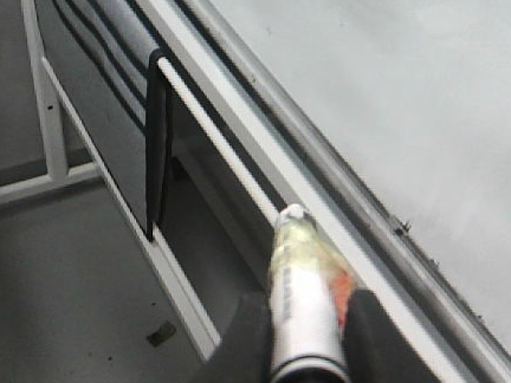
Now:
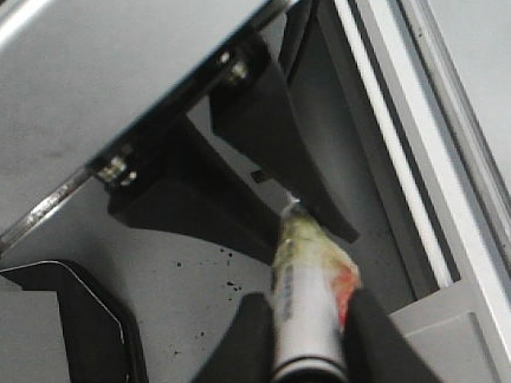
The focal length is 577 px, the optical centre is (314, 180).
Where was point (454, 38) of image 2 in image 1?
[280, 68]
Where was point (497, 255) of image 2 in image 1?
[372, 251]
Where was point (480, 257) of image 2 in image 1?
[357, 256]
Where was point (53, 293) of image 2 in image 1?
out of view
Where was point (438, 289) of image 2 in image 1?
hidden
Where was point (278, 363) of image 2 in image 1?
moved
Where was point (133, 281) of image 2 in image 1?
out of view
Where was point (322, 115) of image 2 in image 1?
[207, 253]
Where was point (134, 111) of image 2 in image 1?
out of view
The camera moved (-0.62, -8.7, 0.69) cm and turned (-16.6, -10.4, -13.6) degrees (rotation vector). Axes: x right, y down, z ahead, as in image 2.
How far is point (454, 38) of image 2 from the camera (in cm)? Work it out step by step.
In image 1: (280, 68)
Lens distortion: small
Without the rotation = (280, 68) rotated by (16.6, 10.4, 13.6) degrees = (439, -115)
Disparity in y = -115 − 38 = -153 px
Pixels from centre = -115 − 180 = -295 px
Depth = (focal length × move down − pixels from centre × move ahead) / disparity = (577 × (-8.7) − (-295) × 0.69) / (-153) = (-5019.9 − (-203.55)) / (-153) = -4816.35 / (-153) = 31.5 cm
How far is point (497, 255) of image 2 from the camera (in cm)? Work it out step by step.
In image 1: (372, 251)
Lens distortion: small
Without the rotation = (372, 251) rotated by (16.6, 10.4, 13.6) degrees = (482, 108)
Disparity in y = 108 − 255 = -147 px
Pixels from centre = 108 − 180 = -72 px
Depth = (focal length × move down − pixels from centre × move ahead) / disparity = (577 × (-8.7) − (-72) × 0.69) / (-147) = (-5019.9 − (-49.68)) / (-147) = -4970.22 / (-147) = 33.8 cm
